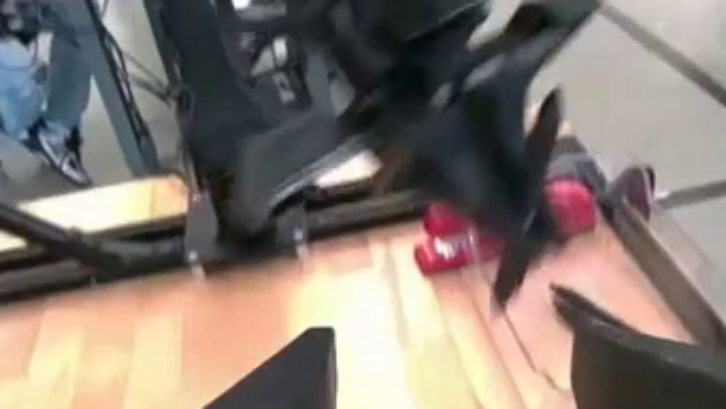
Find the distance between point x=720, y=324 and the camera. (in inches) about 21.3in
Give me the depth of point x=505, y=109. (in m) about 0.298m
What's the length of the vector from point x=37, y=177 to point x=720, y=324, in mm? about 2446mm
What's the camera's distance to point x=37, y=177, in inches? about 98.8in
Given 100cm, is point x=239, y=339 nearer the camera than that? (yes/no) yes
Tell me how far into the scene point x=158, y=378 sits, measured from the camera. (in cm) about 60.7cm
